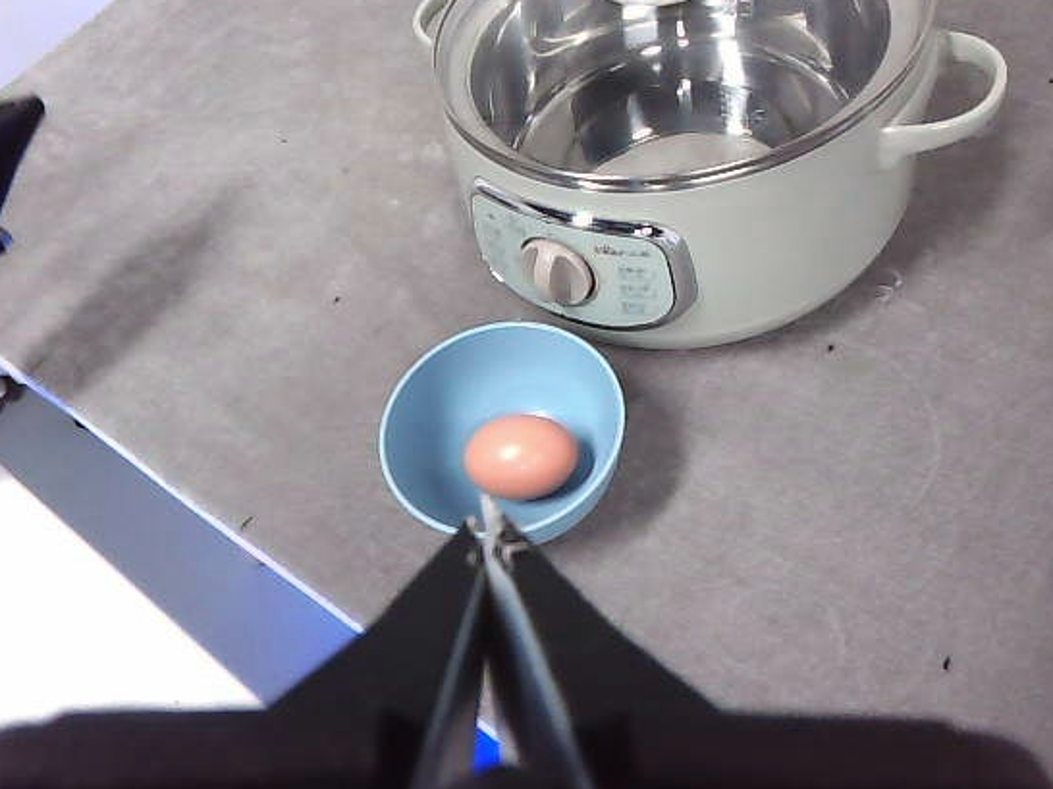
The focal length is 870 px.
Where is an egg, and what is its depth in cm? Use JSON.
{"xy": [519, 458], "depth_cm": 42.2}
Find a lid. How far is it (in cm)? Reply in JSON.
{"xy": [587, 91], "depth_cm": 52.2}
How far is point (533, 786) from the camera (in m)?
0.07
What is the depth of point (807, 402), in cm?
44.5
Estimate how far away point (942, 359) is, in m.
0.44
